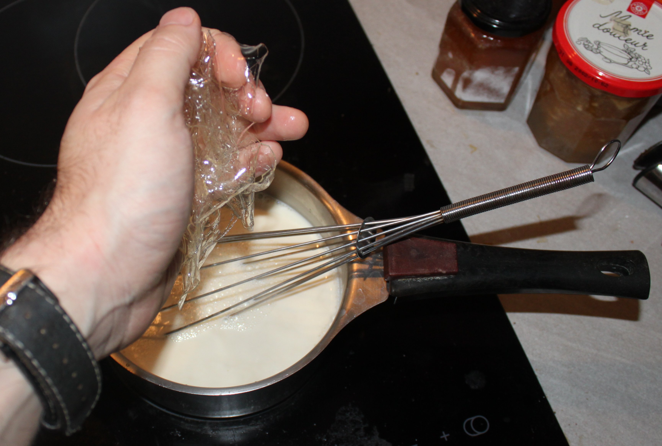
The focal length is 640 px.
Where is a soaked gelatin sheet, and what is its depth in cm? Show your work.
Location: (222, 157)
Edges: (180, 306), (242, 46)
Size in pixels = √((242 − 180)² + (306 − 46)²) = 267 px
Real size ≈ 12.0 cm
Depth = focal length × real size / size in pixels = 640 × 12.0 / 267 = 28.8 cm
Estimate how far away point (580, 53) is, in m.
0.33
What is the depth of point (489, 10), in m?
0.35
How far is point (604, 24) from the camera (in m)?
0.35
